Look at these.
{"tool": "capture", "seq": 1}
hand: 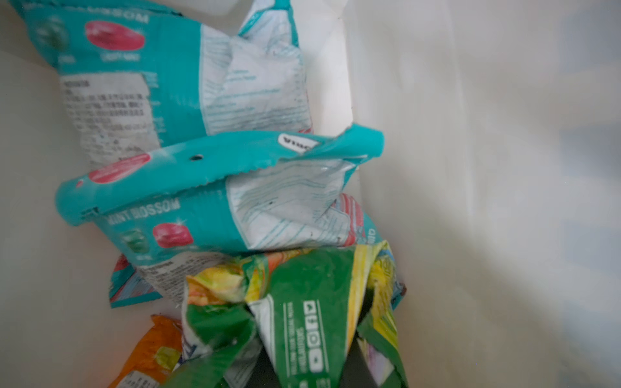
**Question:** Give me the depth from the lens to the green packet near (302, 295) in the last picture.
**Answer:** The green packet near (302, 295) in the last picture has a depth from the camera of 73 millimetres.

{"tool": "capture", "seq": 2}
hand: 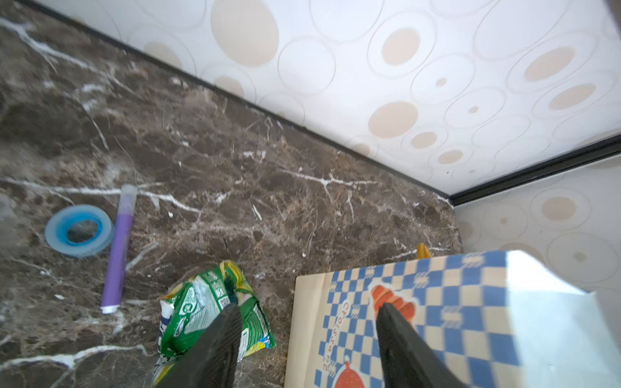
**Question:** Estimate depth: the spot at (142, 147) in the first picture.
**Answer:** The camera sees the spot at (142, 147) in the first picture at a depth of 88 millimetres.

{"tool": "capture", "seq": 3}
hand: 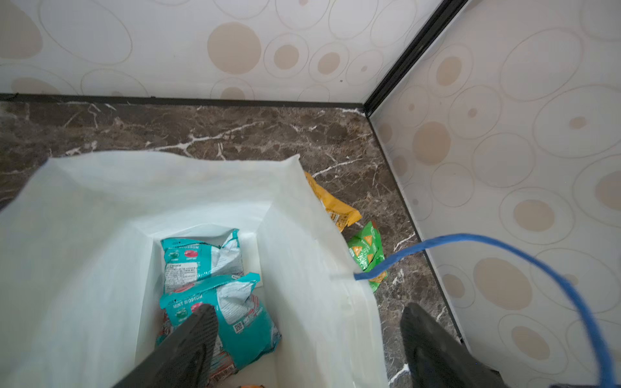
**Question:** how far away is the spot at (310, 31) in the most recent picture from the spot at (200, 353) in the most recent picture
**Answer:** Straight-line distance, the spot at (200, 353) in the most recent picture to the spot at (310, 31) in the most recent picture: 528 millimetres.

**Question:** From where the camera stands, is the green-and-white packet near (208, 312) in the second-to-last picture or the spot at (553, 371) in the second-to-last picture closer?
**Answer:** Comparing how far the green-and-white packet near (208, 312) in the second-to-last picture and the spot at (553, 371) in the second-to-last picture are from the camera, the nearer is the spot at (553, 371) in the second-to-last picture.

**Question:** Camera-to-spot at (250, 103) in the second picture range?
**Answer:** Looking through the camera, the spot at (250, 103) in the second picture is about 442 millimetres away.

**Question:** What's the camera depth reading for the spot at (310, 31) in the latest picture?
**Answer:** The spot at (310, 31) in the latest picture sits 452 millimetres from the camera.

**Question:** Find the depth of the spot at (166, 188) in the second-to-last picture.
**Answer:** Measured from the camera, the spot at (166, 188) in the second-to-last picture is 299 millimetres away.

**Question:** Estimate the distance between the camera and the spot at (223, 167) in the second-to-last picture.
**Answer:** Relative to the camera, the spot at (223, 167) in the second-to-last picture sits at a depth of 350 millimetres.

